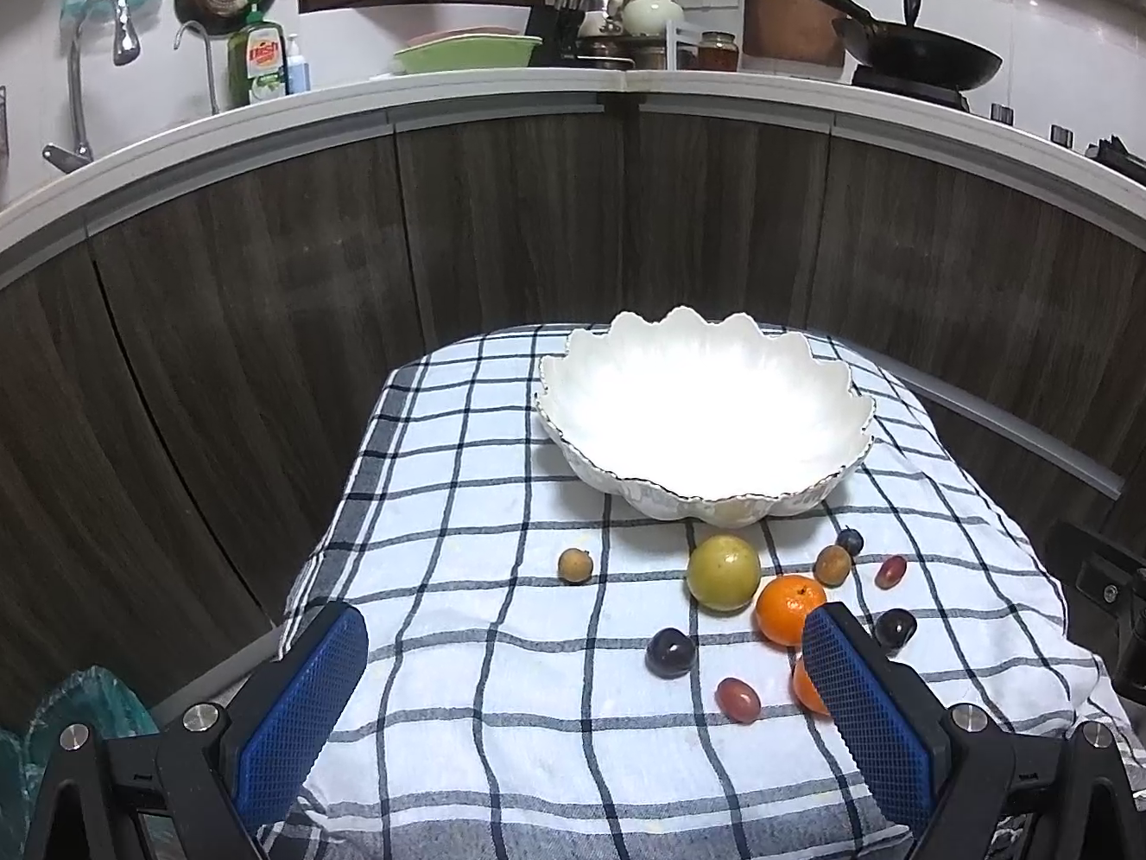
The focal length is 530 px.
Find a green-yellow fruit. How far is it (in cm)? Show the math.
Pixel: (724, 572)
Edges: (713, 614), (733, 534)
Apparent size = √((733 − 713)² + (614 − 534)²) = 82 px
True size ≈ 5.2 cm
Depth = focal length × true size / apparent size = 530 × 5.2 / 82 = 33.6 cm
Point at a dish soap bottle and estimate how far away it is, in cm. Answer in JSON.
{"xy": [265, 62], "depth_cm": 64.6}
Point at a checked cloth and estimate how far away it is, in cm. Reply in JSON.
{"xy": [503, 645], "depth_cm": 30.1}
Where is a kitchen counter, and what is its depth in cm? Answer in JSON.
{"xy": [503, 87], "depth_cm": 60.4}
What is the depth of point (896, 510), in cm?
38.4
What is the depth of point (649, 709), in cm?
27.1
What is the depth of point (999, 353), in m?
0.558
